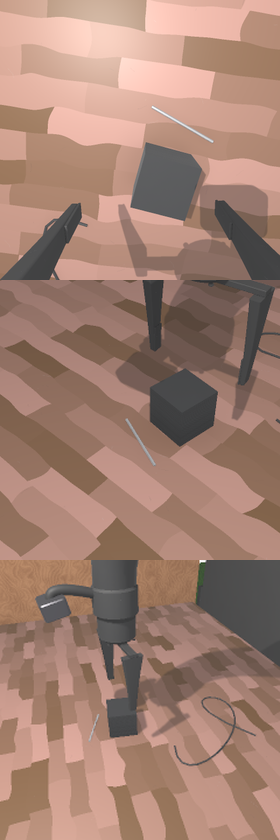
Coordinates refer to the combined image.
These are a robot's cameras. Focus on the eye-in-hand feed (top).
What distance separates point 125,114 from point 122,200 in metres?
0.105

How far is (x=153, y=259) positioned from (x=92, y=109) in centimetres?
20.4

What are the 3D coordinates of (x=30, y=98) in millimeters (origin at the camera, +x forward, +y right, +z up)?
(258, -122, 46)

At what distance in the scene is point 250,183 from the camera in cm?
26.7

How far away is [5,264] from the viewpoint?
299mm

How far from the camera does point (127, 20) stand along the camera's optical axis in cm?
23.9

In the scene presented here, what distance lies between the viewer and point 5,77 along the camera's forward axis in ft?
0.834

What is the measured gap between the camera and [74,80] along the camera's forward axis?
25.2 cm

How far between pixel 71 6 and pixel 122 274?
0.323 m

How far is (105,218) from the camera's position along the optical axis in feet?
0.926

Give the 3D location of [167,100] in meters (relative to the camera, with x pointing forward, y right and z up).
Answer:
(0.252, 0.030, 0.045)

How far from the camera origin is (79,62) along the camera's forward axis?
0.248m

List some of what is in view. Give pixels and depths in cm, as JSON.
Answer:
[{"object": "block", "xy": [165, 182], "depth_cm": 21.3}]

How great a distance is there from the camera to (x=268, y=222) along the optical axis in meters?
0.276

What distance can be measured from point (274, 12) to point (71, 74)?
8.81 inches

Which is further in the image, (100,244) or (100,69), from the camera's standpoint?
(100,244)
